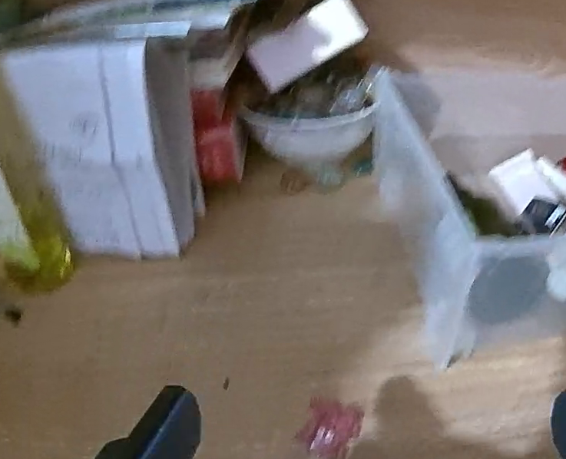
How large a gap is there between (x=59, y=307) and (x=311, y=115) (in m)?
0.20

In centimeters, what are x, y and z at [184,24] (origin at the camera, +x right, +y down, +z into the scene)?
(-5.2, -10.1, 21.7)

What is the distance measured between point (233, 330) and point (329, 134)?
0.444 feet

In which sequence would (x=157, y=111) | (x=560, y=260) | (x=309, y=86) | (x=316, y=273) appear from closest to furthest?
(x=560, y=260), (x=157, y=111), (x=316, y=273), (x=309, y=86)

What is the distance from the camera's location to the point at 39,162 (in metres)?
0.25

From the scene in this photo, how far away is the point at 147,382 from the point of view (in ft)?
0.71

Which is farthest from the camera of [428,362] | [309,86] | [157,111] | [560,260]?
[309,86]

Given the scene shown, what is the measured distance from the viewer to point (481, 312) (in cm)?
18.1

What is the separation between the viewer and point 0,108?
0.701ft

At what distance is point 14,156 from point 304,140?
17.8 cm

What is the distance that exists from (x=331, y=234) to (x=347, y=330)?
73 mm

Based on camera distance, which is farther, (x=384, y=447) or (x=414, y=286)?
(x=414, y=286)

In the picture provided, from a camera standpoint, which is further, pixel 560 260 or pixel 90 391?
pixel 90 391

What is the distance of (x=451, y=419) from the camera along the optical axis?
0.602ft

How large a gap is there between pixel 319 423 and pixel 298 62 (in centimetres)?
21.4

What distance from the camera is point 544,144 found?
11.95 inches

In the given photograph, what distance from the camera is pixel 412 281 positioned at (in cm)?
24.9

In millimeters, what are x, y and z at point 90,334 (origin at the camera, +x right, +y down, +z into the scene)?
(-110, 55, 244)

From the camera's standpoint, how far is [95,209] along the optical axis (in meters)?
0.27

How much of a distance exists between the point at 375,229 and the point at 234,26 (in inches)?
5.92

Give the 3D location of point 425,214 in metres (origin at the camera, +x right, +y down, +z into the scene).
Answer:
(0.065, -0.007, 0.209)

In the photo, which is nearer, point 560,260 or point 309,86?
point 560,260

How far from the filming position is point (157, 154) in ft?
0.78
